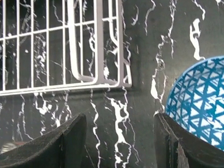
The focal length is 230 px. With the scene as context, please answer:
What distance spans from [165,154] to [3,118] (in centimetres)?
35.8

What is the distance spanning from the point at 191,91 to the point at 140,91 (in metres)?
0.074

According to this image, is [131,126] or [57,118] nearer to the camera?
[131,126]

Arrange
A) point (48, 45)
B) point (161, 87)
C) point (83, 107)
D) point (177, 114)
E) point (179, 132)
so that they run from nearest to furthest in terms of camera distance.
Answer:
1. point (179, 132)
2. point (177, 114)
3. point (161, 87)
4. point (83, 107)
5. point (48, 45)

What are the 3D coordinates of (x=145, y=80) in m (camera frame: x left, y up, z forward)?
(-0.045, 0.004, 0.304)

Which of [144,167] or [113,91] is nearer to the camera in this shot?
[144,167]

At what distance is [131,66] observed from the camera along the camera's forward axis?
314 millimetres

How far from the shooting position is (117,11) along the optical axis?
0.276 meters

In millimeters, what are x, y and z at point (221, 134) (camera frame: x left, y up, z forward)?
(-126, -58, 248)

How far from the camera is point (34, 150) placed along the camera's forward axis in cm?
8.5

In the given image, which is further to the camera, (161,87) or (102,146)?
(102,146)

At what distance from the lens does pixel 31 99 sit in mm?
381

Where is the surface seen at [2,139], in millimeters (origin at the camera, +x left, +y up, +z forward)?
(188, -95, 402)

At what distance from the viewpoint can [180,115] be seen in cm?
25.3

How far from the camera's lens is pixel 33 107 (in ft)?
1.241

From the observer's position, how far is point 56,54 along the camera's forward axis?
36.7 cm

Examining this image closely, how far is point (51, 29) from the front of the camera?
371 mm

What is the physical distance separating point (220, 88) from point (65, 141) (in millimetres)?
208

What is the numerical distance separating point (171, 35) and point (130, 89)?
0.091 meters

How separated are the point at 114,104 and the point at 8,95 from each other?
198 millimetres

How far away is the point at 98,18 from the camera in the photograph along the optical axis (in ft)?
0.716

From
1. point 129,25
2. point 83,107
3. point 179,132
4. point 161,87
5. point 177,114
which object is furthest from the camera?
point 83,107

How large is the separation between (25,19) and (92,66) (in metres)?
0.155
